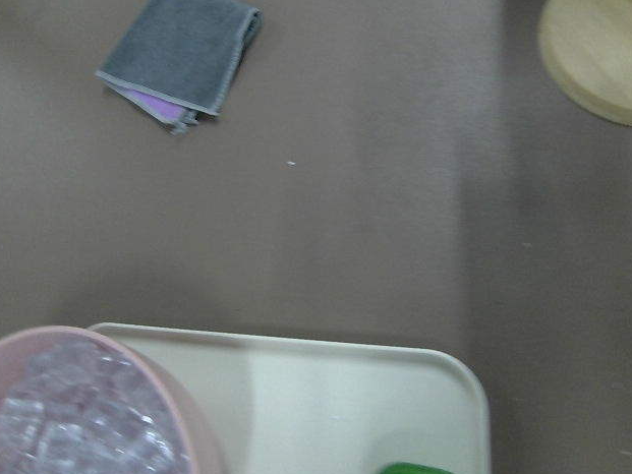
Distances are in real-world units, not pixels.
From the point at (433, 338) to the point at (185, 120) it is 27.3 cm.
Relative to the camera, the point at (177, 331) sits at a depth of 35.7 cm.
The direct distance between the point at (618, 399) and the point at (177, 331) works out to 29.6 cm.
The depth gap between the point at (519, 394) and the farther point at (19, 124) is 17.4 cm.
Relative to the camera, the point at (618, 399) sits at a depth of 28.1 cm.
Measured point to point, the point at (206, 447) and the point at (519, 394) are 19.2 cm apart.
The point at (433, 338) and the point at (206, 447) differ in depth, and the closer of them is the point at (206, 447).
